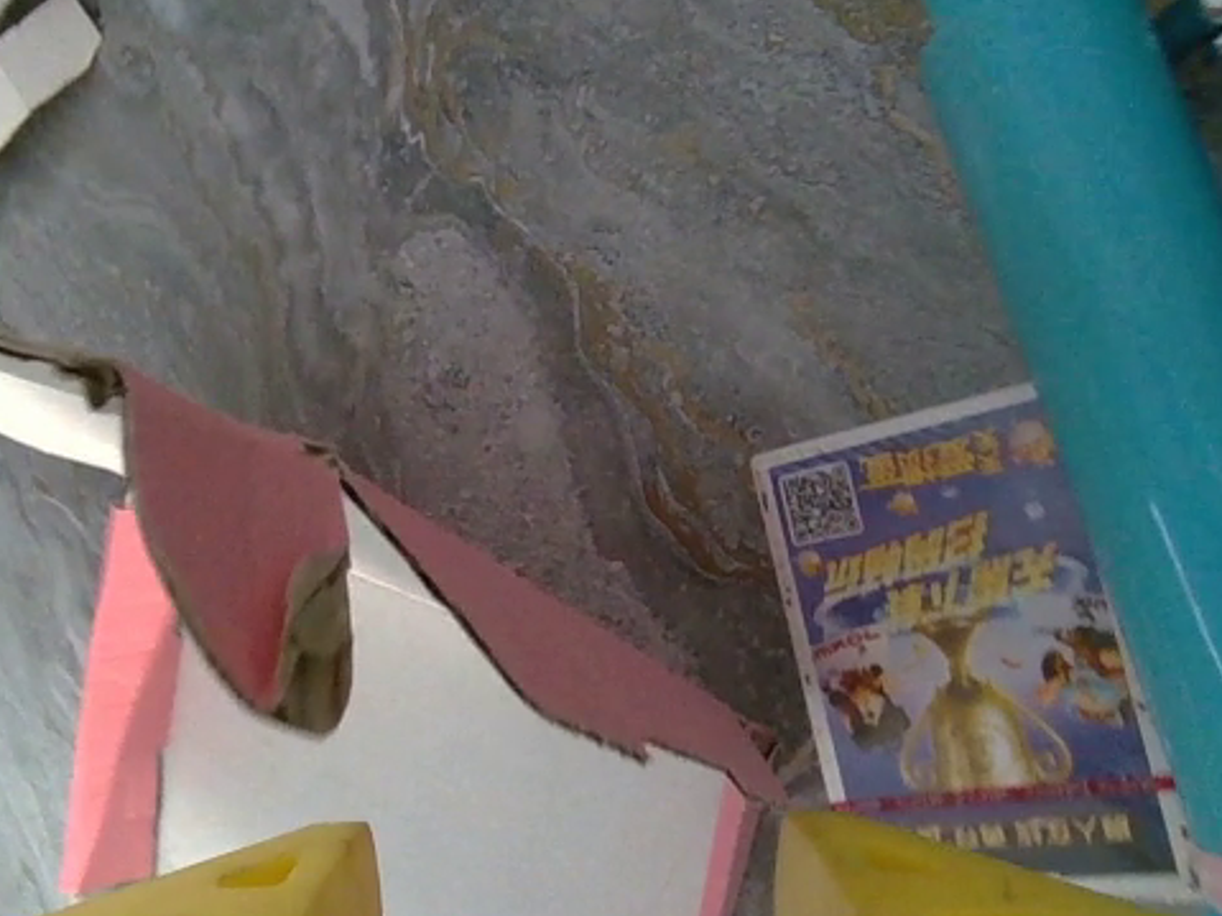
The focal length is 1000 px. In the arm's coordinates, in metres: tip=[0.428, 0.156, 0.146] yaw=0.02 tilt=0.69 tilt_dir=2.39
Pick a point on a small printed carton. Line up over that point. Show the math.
Small printed carton: pixel (960, 641)
Going straight down, the gripper lands at: (872, 681)
Error right in the picture ≈ 0.016 m
Error up in the picture ≈ 0.008 m
Picture right, in the arm's axes = (cos(yaw), sin(yaw)) = (cos(0.02), sin(0.02)) = (1.000, 0.020)
Picture up, in the arm's axes = (-sin(yaw), cos(yaw)) = (-0.020, 1.000)
Move = error right · picture right + error up · picture up = 0.016 · (1.000, 0.020) + 0.008 · (-0.020, 1.000) = (0.016, 0.008) m
Target = tip + move = (0.428, 0.156) + (0.016, 0.008) = (0.444, 0.164) m
Distance to move = √(0.016² + 0.008²) = 0.018 m
Already lined up (within 0.02 m)? 0.018 < 0.02, so yes
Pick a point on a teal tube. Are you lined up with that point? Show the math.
Teal tube: pixel (1100, 332)
Going straight down, the gripper lands at: (872, 681)
Error right in the picture ≈ 0.041 m
Error up in the picture ≈ 0.057 m
Picture right, in the arm's axes = (cos(yaw), sin(yaw)) = (cos(0.02), sin(0.02)) = (1.000, 0.020)
Picture up, in the arm's axes = (-sin(yaw), cos(yaw)) = (-0.020, 1.000)
Move = error right · picture right + error up · picture up = 0.041 · (1.000, 0.020) + 0.057 · (-0.020, 1.000) = (0.040, 0.058) m
Target = tip + move = (0.428, 0.156) + (0.040, 0.058) = (0.468, 0.214) m
Distance to move = √(0.040² + 0.058²) = 0.070 m
Lined up (within 0.02 m)? 0.070 ≥ 0.02, so no
